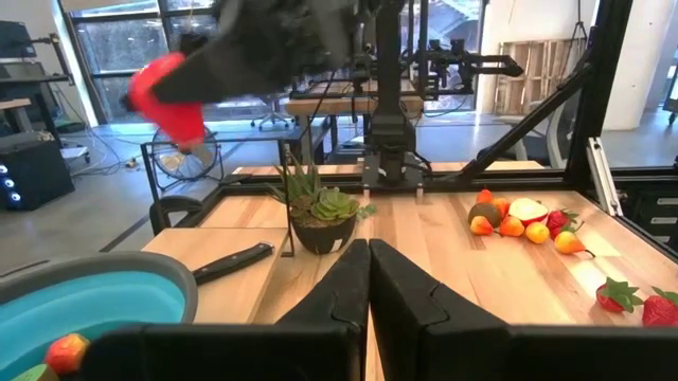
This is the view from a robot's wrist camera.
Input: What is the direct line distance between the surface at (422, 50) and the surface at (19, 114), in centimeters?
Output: About 334.3 centimeters.
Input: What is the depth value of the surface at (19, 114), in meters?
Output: Estimated at 2.897 meters.
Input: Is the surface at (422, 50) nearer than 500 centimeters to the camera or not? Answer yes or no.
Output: Yes.
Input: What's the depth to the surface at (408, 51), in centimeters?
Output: The depth is 208.3 centimeters.
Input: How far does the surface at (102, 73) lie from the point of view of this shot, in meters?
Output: Somewhere near 4.227 meters.
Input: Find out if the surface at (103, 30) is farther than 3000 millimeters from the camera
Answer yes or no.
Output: Yes.
